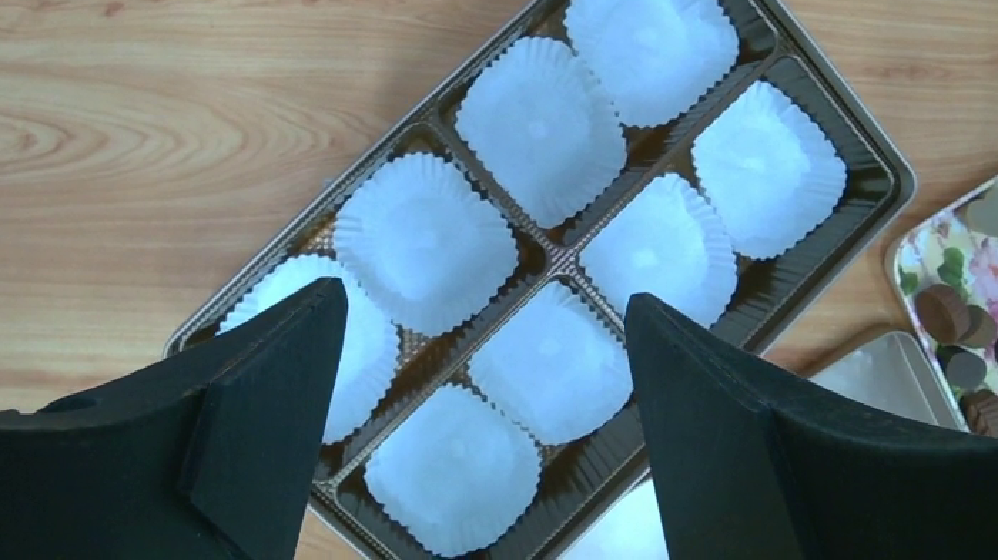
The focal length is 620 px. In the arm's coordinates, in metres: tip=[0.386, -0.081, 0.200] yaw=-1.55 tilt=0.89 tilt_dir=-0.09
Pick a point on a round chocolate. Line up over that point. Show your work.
Round chocolate: at (940, 307)
Spot straight below the gripper: (443, 260)
Gap right in the image: about 0.285 m
Gap up in the image: about -0.023 m
Image right, in the arm's axes = (cos(yaw), sin(yaw)) = (cos(-1.55), sin(-1.55)) = (0.021, -1.000)
Image up, in the arm's axes = (-sin(yaw), cos(yaw)) = (1.000, 0.021)
Move = gap right * image right + gap up * image up = 0.285 * (0.021, -1.000) + (-0.023) * (1.000, 0.021) = (-0.017, -0.285) m
Goal = tip + move = (0.386, -0.081) + (-0.017, -0.285) = (0.369, -0.366) m
Distance to move = sqrt((-0.017)^2 + (-0.285)^2) = 0.286 m
Already lined up (within 0.02 m)? 0.286 >= 0.02, so no
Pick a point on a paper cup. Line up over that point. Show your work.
Paper cup: at (655, 39)
Spot straight below the gripper: (443, 260)
Gap right in the image: about 0.111 m
Gap up in the image: about 0.121 m
Image right, in the arm's axes = (cos(yaw), sin(yaw)) = (cos(-1.55), sin(-1.55)) = (0.021, -1.000)
Image up, in the arm's axes = (-sin(yaw), cos(yaw)) = (1.000, 0.021)
Move = gap right * image right + gap up * image up = 0.111 * (0.021, -1.000) + 0.121 * (1.000, 0.021) = (0.123, -0.108) m
Goal = tip + move = (0.386, -0.081) + (0.123, -0.108) = (0.509, -0.189) m
Distance to move = sqrt(0.123^2 + (-0.108)^2) = 0.164 m
Already lined up (within 0.02 m)? 0.164 >= 0.02, so no
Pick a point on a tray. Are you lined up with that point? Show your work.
Tray: at (595, 466)
Spot straight below the gripper: (443, 260)
Gap right in the image: about 0.079 m
Gap up in the image: about -0.105 m
Image right, in the arm's axes = (cos(yaw), sin(yaw)) = (cos(-1.55), sin(-1.55)) = (0.021, -1.000)
Image up, in the arm's axes = (-sin(yaw), cos(yaw)) = (1.000, 0.021)
Move = gap right * image right + gap up * image up = 0.079 * (0.021, -1.000) + (-0.105) * (1.000, 0.021) = (-0.103, -0.081) m
Goal = tip + move = (0.386, -0.081) + (-0.103, -0.081) = (0.283, -0.162) m
Distance to move = sqrt((-0.103)^2 + (-0.081)^2) = 0.131 m
Lined up (within 0.02 m)? 0.131 >= 0.02, so no
